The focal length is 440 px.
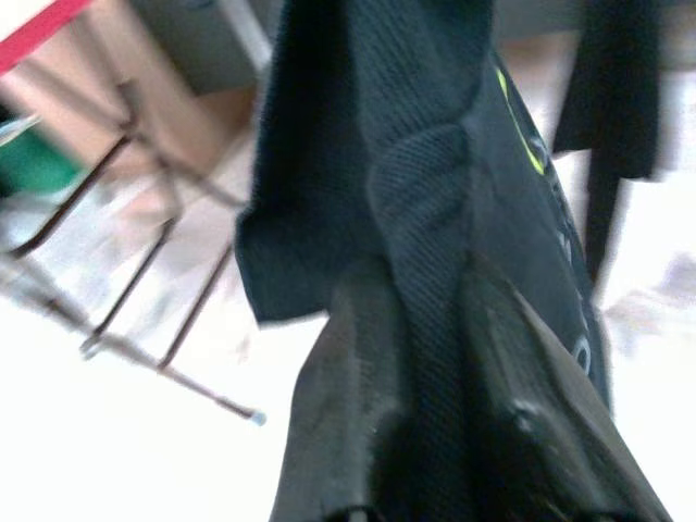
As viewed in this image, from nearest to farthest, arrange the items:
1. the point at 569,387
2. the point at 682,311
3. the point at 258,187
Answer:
1. the point at 569,387
2. the point at 258,187
3. the point at 682,311

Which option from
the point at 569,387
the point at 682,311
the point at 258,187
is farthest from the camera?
the point at 682,311

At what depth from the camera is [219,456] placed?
0.830 meters

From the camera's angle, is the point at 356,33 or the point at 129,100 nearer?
the point at 356,33

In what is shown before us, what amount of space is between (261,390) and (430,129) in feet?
2.906

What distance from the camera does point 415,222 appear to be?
0.069m

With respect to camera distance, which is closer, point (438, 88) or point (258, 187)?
point (438, 88)

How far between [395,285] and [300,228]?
0.148 feet

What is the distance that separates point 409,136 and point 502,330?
1.31 inches

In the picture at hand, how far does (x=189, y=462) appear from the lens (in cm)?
84.5

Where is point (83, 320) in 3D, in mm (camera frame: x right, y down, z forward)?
(-499, 129, 820)

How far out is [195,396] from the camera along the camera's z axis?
934 mm

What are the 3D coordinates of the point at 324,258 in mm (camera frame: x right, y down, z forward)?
(-6, 1, 109)

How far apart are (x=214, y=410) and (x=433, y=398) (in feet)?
3.057

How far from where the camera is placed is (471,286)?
0.066m

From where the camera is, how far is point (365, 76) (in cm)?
7.3

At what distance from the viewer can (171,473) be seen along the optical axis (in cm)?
84.5

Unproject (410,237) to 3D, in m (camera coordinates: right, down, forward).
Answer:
(0.010, -0.002, 0.069)

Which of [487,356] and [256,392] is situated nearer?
[487,356]

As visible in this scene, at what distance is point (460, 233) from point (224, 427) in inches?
35.63

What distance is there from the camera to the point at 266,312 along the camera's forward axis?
112 mm

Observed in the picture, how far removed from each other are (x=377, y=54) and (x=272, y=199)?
43mm

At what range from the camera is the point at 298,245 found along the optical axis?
108 millimetres
